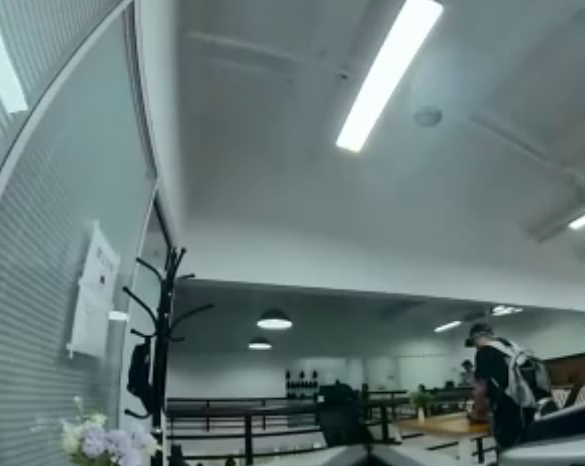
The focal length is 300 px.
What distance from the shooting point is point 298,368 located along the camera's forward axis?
4683 millimetres

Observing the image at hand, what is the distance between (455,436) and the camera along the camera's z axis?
152.2 cm

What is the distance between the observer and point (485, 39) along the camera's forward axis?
2015 mm

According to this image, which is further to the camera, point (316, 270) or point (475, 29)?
point (316, 270)

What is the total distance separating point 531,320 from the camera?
165.58 inches

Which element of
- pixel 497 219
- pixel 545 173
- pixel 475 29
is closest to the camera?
pixel 475 29

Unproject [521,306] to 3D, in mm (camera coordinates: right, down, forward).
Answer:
(3121, 903, 3307)

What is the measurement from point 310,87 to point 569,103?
254.3 centimetres

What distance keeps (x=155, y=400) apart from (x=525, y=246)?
4.998m

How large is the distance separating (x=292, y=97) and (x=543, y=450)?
293.1 cm

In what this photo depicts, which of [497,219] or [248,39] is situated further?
[497,219]

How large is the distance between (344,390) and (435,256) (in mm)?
1982

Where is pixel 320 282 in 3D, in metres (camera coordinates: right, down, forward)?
(0.264, 0.470, 2.900)

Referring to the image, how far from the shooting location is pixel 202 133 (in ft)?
9.973

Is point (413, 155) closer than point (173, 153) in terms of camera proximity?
No

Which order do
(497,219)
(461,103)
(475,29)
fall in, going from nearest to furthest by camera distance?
(475,29) < (461,103) < (497,219)

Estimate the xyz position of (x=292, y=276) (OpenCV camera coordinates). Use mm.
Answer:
(-6, 404, 2875)

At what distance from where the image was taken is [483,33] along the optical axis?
6.488 ft

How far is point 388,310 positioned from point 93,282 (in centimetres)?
484.3

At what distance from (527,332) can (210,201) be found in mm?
5450

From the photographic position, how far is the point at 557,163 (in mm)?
2877

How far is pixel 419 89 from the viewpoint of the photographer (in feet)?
8.312

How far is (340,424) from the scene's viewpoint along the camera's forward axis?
2056 mm
